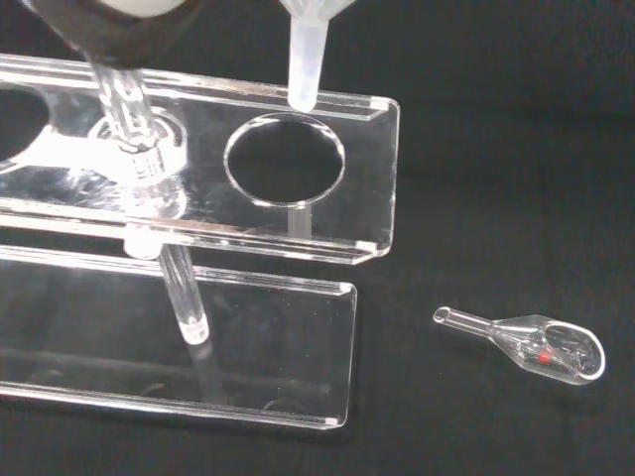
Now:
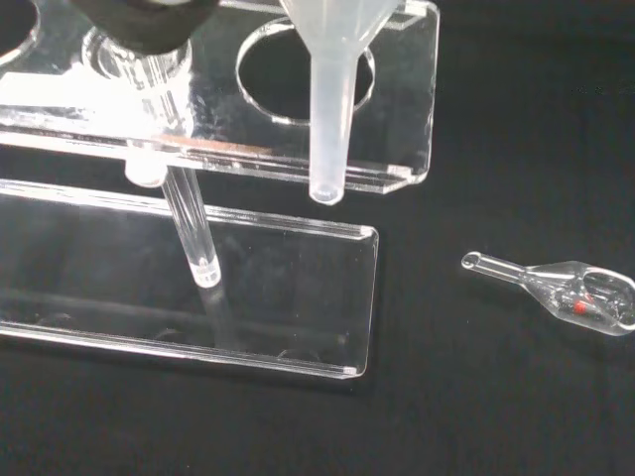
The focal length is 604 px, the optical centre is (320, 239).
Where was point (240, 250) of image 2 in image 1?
[227, 307]
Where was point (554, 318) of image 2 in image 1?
[520, 369]
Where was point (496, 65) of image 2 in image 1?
[462, 132]
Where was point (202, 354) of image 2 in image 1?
[190, 409]
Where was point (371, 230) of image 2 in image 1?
[350, 286]
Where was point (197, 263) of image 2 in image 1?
[187, 322]
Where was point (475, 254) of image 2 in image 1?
[445, 309]
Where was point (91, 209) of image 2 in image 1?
[86, 271]
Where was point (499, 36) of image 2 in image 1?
[464, 105]
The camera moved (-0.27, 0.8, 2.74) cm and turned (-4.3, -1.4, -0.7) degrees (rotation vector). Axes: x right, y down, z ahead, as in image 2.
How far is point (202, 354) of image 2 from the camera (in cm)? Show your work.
Match in image 1: (190, 409)
Lens distortion: small
Corrected for the turn = (190, 409) rotated by (4.3, 1.4, 0.7) degrees = (206, 359)
Shift in y = 359 - 354 = 5 px, too small to triangulate
Estimated depth ≈ 34.3 cm
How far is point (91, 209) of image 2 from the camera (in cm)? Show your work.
Match in image 1: (86, 271)
Lens distortion: small
Corrected for the turn = (86, 271) rotated by (4.3, 1.4, 0.7) degrees = (103, 223)
Shift in y = 223 - 209 = 14 px
Pixels from centre = 223 - 239 = -16 px
Depth = (focal length · move down - pixels from centre · move ahead) / shift = (604 · 0.8 - (-16) · 2.74) / 14 = (483.2 - (-43.84)) / 14 = 527.04 / 14 = 37.6 cm
